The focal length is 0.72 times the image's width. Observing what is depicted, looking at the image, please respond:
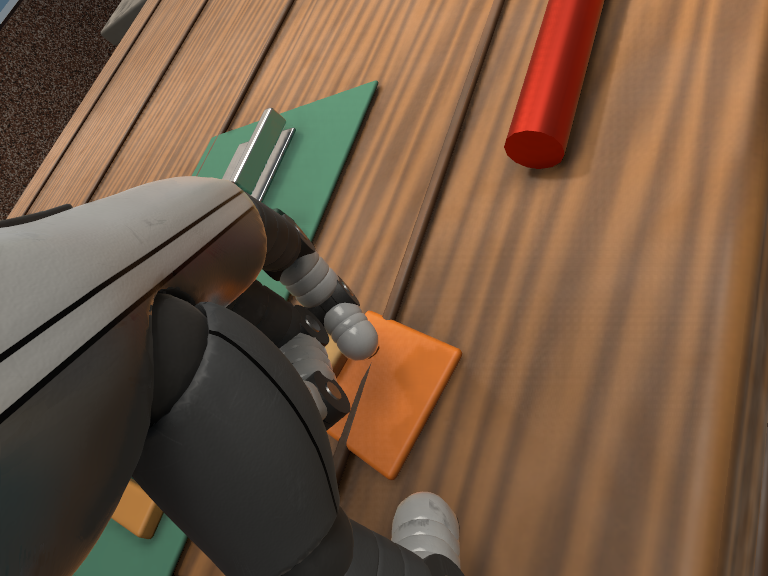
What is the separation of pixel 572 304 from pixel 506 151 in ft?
0.221

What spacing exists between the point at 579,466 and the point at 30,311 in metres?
0.137

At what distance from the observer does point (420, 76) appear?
0.985ft

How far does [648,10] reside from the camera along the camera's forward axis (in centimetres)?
21.9

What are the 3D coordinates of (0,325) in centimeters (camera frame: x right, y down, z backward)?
(-4.1, 0.4, -6.0)

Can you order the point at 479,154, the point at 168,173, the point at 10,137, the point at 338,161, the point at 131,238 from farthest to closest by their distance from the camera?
the point at 10,137 → the point at 168,173 → the point at 338,161 → the point at 479,154 → the point at 131,238

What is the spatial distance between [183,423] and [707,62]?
7.91 inches

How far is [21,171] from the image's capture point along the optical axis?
334.1 centimetres

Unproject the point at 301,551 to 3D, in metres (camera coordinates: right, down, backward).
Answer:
(-0.014, 0.044, -0.093)

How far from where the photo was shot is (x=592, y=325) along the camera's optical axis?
17.0cm

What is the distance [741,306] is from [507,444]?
7.5 cm

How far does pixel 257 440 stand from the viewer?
0.085 meters

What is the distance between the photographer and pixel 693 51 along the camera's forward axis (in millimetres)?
196

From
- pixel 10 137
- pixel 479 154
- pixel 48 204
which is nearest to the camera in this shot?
pixel 479 154

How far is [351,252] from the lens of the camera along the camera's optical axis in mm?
264

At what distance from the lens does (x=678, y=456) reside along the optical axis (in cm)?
13.9

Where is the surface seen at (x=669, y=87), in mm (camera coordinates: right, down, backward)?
(99, -70, -195)

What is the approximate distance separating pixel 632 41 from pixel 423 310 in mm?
131

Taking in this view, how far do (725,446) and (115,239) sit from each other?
0.142 m

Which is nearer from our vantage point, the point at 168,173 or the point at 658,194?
the point at 658,194

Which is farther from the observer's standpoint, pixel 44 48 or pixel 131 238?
pixel 44 48

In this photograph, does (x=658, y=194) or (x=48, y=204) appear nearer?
(x=658, y=194)

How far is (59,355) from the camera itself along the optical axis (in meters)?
0.062
